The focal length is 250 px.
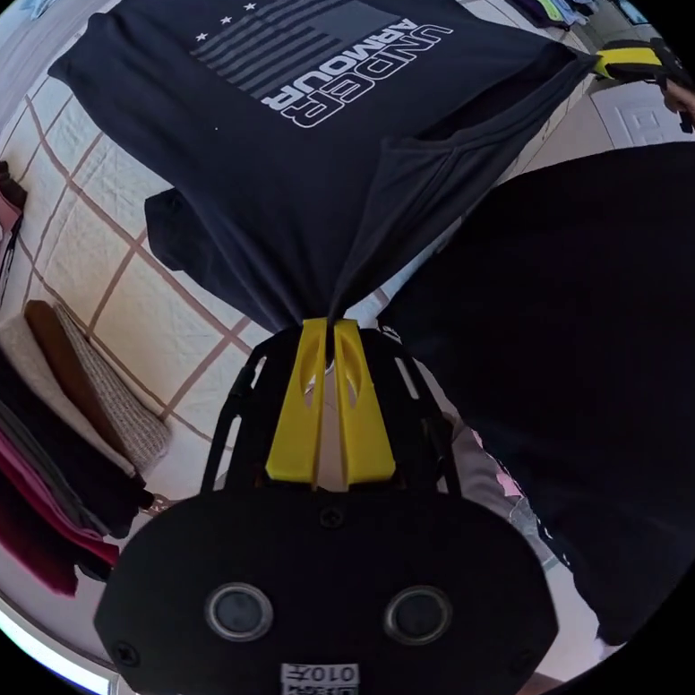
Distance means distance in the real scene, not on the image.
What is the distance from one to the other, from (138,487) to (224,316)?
34.6 cm

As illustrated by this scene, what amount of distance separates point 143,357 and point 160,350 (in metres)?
0.046

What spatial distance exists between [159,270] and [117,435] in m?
0.299

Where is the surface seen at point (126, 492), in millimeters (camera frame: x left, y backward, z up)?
(356, -275, -255)

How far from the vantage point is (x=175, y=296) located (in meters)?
0.322

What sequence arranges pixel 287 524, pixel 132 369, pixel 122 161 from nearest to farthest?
pixel 287 524, pixel 122 161, pixel 132 369

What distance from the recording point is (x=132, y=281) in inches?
12.01

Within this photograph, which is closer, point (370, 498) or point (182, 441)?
point (370, 498)

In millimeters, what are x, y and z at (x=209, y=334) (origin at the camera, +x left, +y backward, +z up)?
(213, -349, 17)

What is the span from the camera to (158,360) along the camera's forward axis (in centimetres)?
35.5

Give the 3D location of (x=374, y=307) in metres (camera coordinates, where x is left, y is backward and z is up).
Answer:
(-0.042, -0.377, 0.060)

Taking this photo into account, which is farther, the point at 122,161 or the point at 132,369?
the point at 132,369

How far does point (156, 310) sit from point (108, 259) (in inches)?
5.43

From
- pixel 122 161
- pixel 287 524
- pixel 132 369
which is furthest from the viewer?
pixel 132 369

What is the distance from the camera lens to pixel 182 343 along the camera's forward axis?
1.145 ft

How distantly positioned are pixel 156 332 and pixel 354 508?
430 millimetres

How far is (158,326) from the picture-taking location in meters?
0.335

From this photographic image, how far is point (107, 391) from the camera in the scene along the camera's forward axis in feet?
1.036

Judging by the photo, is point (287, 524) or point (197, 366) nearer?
point (287, 524)

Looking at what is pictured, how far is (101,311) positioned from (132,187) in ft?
0.752

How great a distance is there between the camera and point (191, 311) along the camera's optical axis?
0.333 metres

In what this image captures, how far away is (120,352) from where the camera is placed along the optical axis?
0.342 metres

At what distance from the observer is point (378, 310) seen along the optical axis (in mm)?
378
